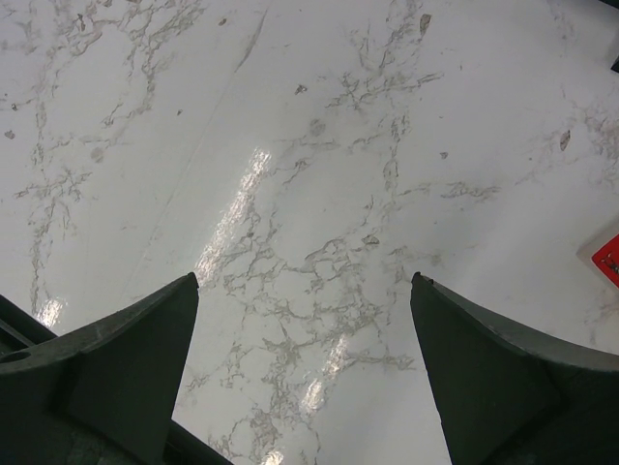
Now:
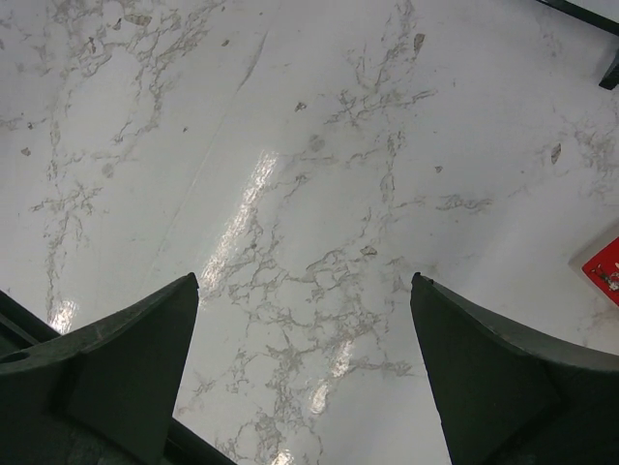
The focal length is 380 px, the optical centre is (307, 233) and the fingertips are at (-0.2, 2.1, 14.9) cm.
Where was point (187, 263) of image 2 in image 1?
[180, 252]
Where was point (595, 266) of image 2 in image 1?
[605, 256]
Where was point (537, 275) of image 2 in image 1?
[544, 266]
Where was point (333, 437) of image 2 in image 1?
[331, 433]
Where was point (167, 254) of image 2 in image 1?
[159, 243]
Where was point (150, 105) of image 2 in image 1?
[142, 86]
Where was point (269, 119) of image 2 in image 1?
[268, 102]
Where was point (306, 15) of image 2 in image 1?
out of view
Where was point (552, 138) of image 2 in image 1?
[562, 123]
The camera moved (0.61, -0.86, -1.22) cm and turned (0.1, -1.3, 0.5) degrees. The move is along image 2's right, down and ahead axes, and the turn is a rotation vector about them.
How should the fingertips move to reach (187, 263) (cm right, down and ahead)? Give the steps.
Match in image 1: (180, 252)
Lens distortion: small
With the camera's turn undone = (180, 252) rotated by (-0.1, 1.3, -0.5) degrees = (190, 254)
Shift in y = 254 - 263 = -9 px, too small to triangulate
Depth: about 33.4 cm
Right of the camera: about -10.7 cm
Down from the camera: about 2.6 cm
Offset = (right, down, depth) - fingertips = (-10.7, 2.6, 33.4) - (-0.2, 2.1, 14.9) = (-10.5, 0.5, 18.5) cm
Between the fingers? no
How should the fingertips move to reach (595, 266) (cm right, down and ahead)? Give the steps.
Match in image 1: (605, 256)
Lens distortion: small
With the camera's turn undone = (605, 256) rotated by (-0.1, 1.3, -0.5) degrees = (619, 254)
Shift in x = 619 - 595 = 24 px
Pixels from centre = 619 - 307 = 312 px
Depth = (focal length * move right - pixels from centre * move ahead) / shift = (380 * 0.61 - 312 * (-1.22)) / 24 = (231.8 - (-380.64)) / 24 = 612.44 / 24 = 25.5 cm
Right of the camera: about 19.6 cm
Down from the camera: about 2.3 cm
Offset = (right, down, depth) - fingertips = (19.6, 2.3, 25.5) - (-0.2, 2.1, 14.9) = (19.8, 0.2, 10.6) cm
Between the fingers? no
